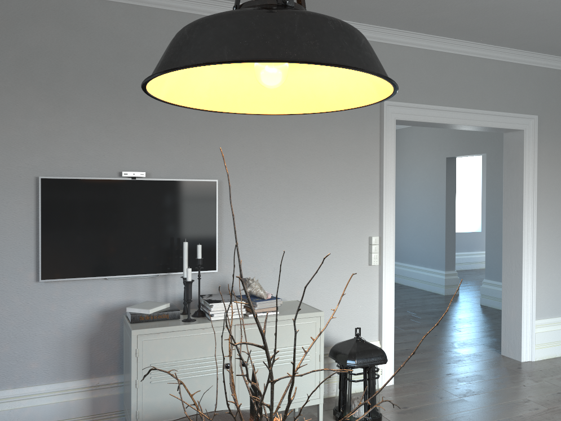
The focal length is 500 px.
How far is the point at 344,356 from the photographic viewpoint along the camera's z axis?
10.5ft

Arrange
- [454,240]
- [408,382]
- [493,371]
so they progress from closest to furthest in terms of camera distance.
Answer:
1. [408,382]
2. [493,371]
3. [454,240]

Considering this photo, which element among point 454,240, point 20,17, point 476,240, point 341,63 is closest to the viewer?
point 341,63

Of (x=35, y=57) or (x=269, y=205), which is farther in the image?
(x=269, y=205)

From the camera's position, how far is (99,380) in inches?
120

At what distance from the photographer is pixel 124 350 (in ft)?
9.68

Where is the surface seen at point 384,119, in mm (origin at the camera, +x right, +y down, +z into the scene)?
(790, -694, 3802)

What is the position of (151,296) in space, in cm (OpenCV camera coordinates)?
(-82, 55, 318)

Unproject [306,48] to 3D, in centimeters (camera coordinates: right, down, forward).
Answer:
(4, -26, 79)

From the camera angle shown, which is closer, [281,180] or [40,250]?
[40,250]

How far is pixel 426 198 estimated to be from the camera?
795 cm

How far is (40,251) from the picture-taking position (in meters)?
2.88

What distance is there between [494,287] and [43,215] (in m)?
5.77

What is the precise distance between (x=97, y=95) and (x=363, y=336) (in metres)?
2.53

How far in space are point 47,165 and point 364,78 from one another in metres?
2.40

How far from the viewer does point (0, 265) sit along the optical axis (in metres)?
2.84

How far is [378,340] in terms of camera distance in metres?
3.88

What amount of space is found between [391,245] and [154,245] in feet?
5.95

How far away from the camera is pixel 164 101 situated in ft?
3.56

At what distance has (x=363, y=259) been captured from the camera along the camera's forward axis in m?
3.81

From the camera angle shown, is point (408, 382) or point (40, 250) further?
point (408, 382)

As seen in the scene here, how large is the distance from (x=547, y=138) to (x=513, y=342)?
1886 mm

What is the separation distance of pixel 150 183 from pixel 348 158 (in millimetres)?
1471
